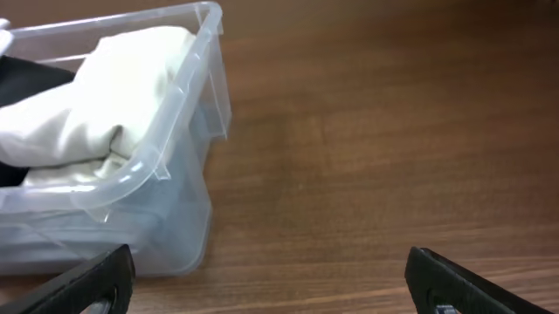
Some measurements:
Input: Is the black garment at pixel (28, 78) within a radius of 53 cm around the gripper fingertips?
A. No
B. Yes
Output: B
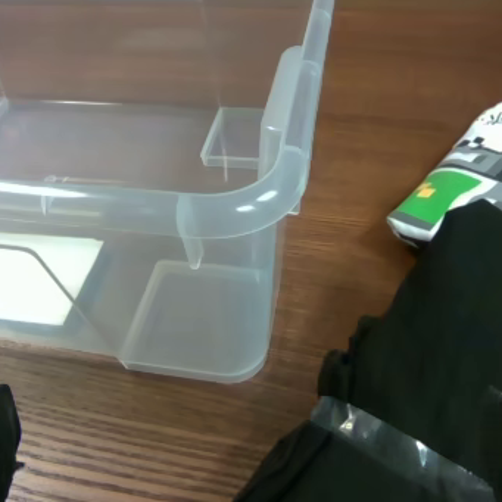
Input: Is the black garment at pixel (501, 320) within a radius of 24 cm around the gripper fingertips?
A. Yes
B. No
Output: A
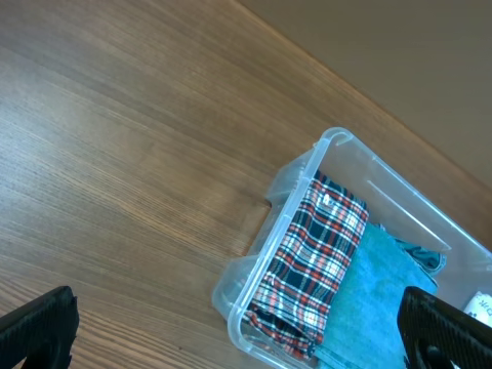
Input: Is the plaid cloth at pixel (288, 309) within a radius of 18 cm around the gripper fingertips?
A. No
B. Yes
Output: A
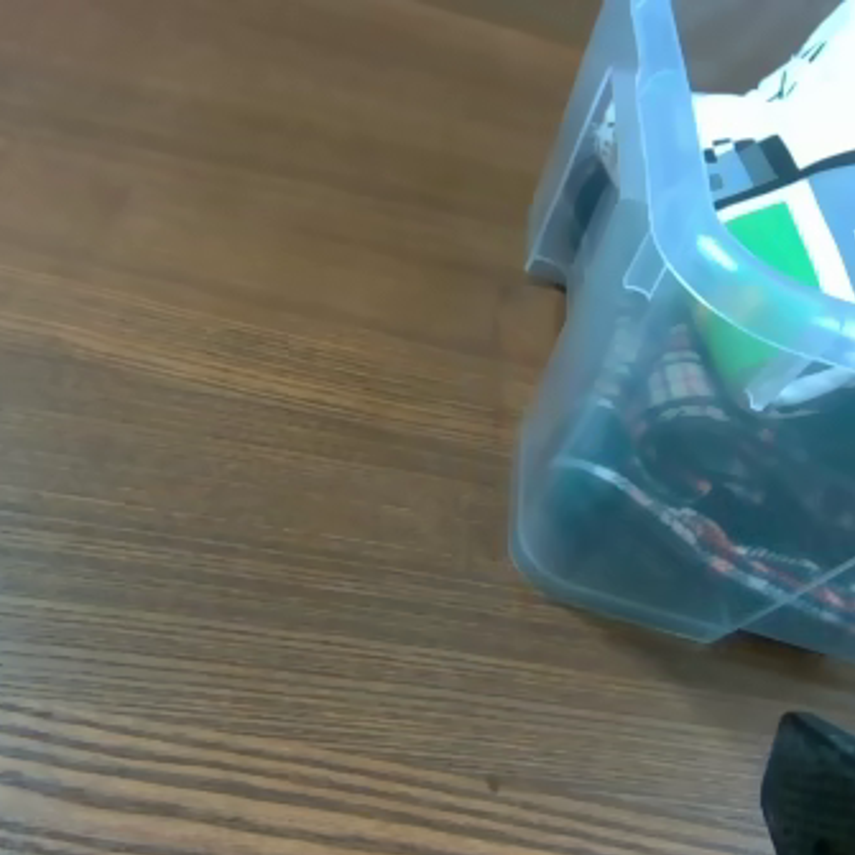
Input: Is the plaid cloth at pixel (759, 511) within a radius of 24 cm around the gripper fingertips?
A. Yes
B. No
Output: A
